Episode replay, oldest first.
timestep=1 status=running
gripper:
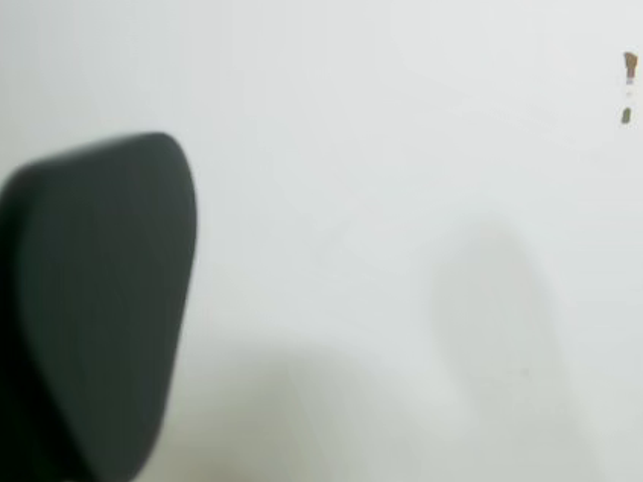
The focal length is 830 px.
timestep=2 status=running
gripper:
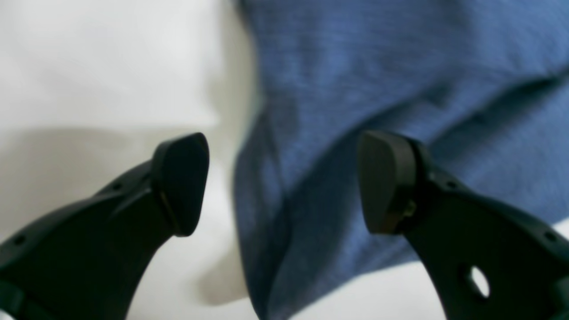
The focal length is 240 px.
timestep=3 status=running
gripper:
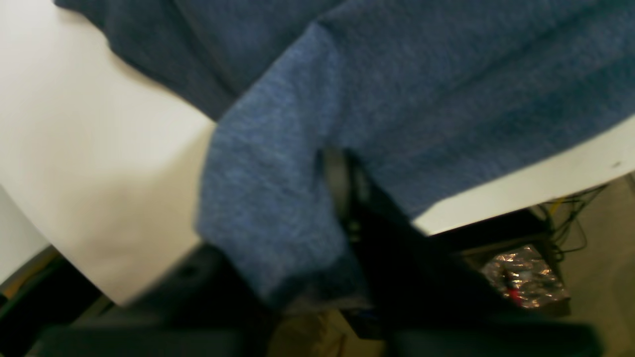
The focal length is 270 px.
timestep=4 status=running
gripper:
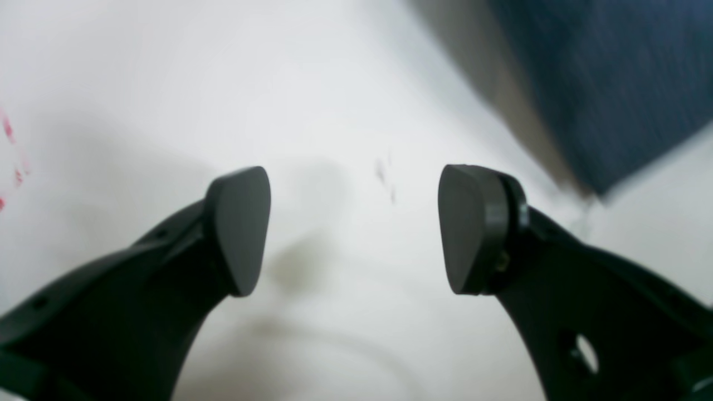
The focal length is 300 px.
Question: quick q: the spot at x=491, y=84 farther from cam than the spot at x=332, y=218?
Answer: no

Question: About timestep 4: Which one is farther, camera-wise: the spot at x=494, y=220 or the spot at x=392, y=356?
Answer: the spot at x=392, y=356

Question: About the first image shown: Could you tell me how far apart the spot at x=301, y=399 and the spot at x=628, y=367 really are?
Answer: around 8.4cm

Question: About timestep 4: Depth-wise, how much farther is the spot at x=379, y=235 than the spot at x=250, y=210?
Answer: around 11.0cm

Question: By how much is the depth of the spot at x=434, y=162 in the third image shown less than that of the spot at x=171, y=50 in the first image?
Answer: 14.4cm

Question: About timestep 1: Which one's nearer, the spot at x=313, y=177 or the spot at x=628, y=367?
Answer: the spot at x=628, y=367

